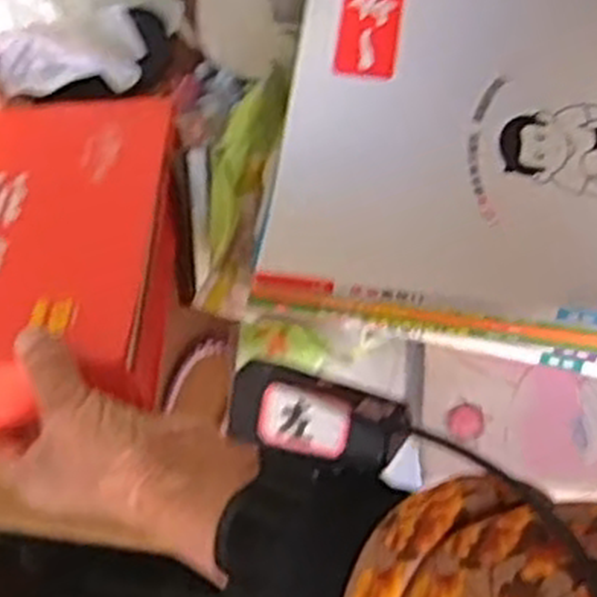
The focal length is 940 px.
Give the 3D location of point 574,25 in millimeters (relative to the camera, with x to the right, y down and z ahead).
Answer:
(155, -154, 507)

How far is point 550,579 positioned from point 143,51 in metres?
0.482

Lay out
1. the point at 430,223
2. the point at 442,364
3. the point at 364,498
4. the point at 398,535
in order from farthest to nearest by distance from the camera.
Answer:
the point at 442,364 → the point at 430,223 → the point at 364,498 → the point at 398,535

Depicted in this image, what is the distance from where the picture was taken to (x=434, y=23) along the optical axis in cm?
51.9

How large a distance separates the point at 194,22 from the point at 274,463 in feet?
1.325

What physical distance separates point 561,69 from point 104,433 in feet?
0.994

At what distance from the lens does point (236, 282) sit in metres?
0.529

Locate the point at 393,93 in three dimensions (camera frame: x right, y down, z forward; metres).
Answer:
(0.052, -0.112, 0.504)

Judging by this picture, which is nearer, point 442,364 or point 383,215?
point 383,215

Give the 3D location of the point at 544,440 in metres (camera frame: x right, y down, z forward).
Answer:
(0.137, 0.079, 0.512)

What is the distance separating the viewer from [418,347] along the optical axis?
53.2 cm

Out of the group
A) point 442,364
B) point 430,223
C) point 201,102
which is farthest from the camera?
point 201,102

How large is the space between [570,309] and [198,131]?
10.68 inches

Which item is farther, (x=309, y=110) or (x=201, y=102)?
(x=201, y=102)

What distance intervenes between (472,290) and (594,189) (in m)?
0.088

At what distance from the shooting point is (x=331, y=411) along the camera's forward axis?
1.206 feet

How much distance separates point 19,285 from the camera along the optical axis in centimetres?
51.5

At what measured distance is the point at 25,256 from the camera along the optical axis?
530mm

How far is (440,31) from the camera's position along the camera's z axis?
517mm

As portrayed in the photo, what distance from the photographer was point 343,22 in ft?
1.711

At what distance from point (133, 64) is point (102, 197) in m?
0.128

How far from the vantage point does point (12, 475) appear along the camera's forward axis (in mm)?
461

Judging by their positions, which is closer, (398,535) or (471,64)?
(398,535)
